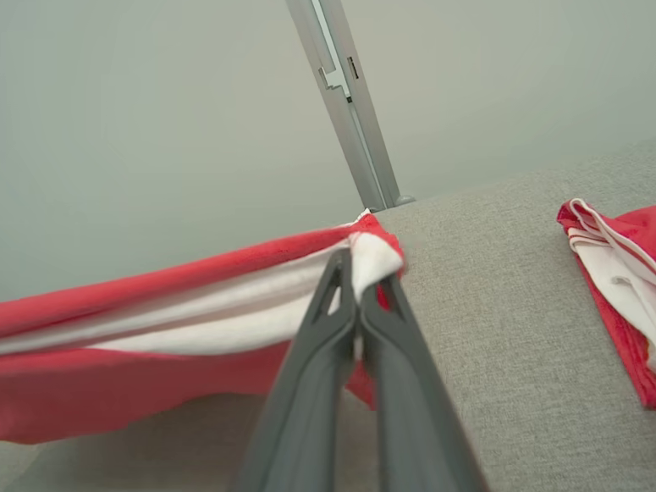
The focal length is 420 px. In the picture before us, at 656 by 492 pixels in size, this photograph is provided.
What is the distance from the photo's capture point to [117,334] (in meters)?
0.15

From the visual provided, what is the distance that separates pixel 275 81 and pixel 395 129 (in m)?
0.22

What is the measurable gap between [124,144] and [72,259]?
0.34 metres

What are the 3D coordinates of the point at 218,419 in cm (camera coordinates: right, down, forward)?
(-7.2, 11.5, 28.6)

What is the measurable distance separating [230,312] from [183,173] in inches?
28.93

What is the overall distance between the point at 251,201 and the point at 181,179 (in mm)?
140

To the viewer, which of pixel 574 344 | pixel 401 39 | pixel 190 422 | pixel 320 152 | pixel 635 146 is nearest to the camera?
pixel 574 344

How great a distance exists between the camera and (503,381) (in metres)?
0.23

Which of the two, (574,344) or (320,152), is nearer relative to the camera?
(574,344)

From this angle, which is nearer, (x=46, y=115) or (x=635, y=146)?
(x=635, y=146)

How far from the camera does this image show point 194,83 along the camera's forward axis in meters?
0.71

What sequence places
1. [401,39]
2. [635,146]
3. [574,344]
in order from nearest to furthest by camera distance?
[574,344] < [635,146] < [401,39]

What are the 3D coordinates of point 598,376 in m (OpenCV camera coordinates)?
(0.141, 0.068, 0.214)

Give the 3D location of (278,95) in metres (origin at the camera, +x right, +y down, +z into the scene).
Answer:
(-0.082, -0.254, 0.699)

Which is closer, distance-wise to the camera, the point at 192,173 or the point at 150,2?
the point at 150,2

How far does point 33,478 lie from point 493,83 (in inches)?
28.51

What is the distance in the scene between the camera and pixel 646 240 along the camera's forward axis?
9.63 inches

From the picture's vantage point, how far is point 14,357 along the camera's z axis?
177 mm

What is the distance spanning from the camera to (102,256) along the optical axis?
935 mm

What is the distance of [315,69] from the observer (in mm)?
669

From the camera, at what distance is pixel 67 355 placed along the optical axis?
0.528 ft

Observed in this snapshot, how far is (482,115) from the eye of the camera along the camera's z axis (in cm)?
67.6

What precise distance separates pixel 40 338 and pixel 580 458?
235 millimetres
